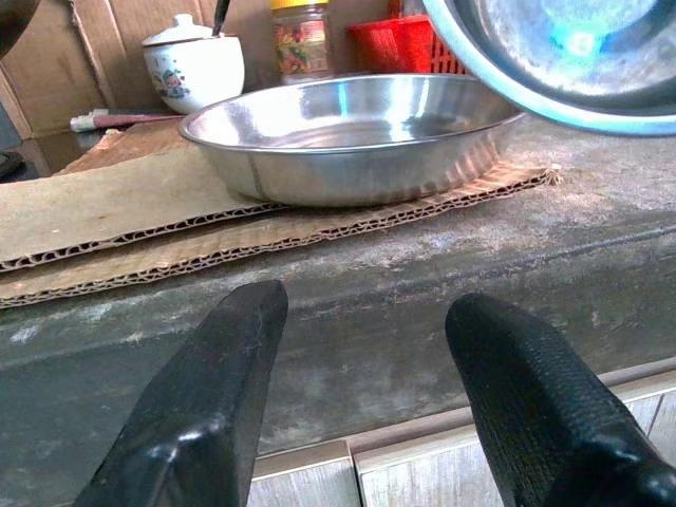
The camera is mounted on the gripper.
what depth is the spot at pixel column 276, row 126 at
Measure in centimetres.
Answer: 29.0 cm or so.
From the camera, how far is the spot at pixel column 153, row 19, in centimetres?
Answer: Around 57.2 cm.
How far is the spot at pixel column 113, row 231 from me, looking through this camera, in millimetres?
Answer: 202 mm, roughly.
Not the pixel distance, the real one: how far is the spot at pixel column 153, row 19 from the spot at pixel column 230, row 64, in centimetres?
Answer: About 15.0 cm apart.
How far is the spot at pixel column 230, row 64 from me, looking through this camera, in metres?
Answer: 0.523 m from the camera.
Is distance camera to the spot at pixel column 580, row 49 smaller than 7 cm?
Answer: no
